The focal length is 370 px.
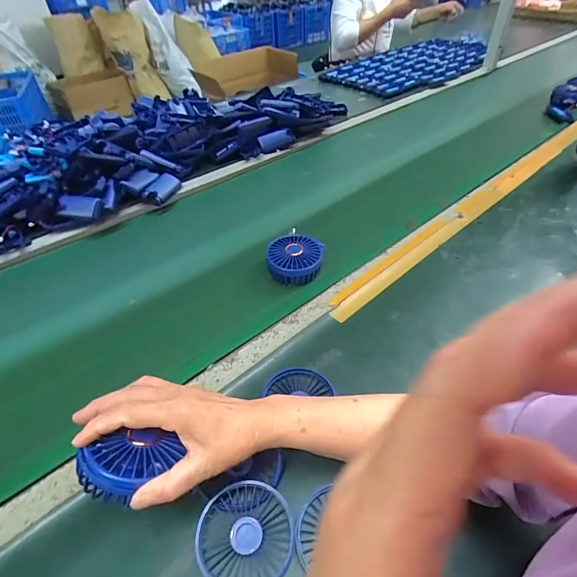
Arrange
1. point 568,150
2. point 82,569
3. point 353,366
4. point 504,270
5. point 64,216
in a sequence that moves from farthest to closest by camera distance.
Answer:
1. point 568,150
2. point 64,216
3. point 504,270
4. point 353,366
5. point 82,569

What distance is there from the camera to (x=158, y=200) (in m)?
0.73

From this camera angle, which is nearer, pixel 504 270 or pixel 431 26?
pixel 504 270

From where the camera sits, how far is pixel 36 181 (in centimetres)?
68.7

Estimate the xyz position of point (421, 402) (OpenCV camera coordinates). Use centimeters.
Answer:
(3.2, 2.7, 8.7)

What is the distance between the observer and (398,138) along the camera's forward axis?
0.95m

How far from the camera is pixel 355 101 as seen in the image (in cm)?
109.2

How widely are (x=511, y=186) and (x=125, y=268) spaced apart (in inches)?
29.88

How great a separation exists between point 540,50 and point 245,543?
199.8 centimetres

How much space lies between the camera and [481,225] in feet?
2.17

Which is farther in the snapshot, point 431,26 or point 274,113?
point 431,26

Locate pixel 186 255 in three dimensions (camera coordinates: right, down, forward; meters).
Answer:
(-0.177, -0.057, 0.653)

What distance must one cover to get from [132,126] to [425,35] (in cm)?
159.0

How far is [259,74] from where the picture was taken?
5.379ft

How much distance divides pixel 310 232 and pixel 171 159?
338 millimetres

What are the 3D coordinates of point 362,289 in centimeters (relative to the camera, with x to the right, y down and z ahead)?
(11.2, 0.3, 55.7)

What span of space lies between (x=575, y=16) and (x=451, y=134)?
157.5cm

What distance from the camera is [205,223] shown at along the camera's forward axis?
683 mm

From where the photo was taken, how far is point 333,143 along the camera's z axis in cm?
92.5

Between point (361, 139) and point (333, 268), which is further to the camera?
point (361, 139)

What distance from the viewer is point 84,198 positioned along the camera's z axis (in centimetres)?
67.9

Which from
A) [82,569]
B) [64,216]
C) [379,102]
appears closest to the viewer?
[82,569]

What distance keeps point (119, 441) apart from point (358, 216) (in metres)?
0.60
